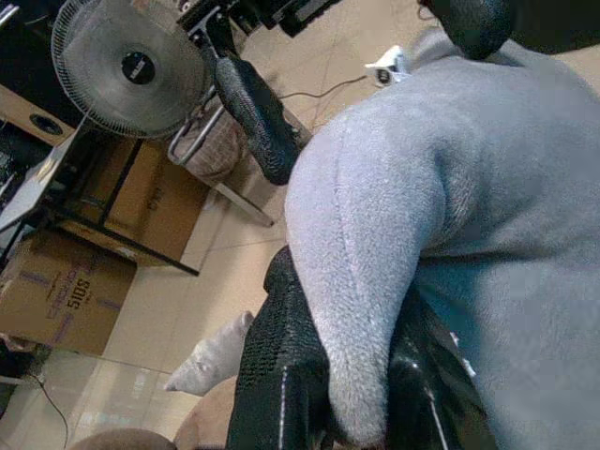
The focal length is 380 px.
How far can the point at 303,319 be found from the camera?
0.064 m

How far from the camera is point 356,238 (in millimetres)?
63

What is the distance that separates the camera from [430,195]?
7.2 centimetres

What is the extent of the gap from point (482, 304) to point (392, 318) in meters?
0.045

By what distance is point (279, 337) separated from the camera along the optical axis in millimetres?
63

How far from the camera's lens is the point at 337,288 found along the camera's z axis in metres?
0.062

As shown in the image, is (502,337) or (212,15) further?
(212,15)

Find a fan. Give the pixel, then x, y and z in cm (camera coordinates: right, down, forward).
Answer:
(127, 66), at (-52.4, -47.2, 114.0)

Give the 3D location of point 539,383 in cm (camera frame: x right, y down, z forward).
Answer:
(6.1, 4.1, 9.8)

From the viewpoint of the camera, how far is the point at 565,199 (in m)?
0.108

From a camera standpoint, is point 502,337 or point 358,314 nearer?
point 358,314

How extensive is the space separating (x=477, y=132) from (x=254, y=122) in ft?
0.336

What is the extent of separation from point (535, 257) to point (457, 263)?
0.093ft

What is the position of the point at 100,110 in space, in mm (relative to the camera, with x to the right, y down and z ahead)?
(-629, -356, 1192)

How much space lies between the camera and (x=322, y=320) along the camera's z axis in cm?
6.2

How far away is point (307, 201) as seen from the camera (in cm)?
7.1

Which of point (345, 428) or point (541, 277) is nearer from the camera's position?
point (345, 428)

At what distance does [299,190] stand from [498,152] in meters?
0.058
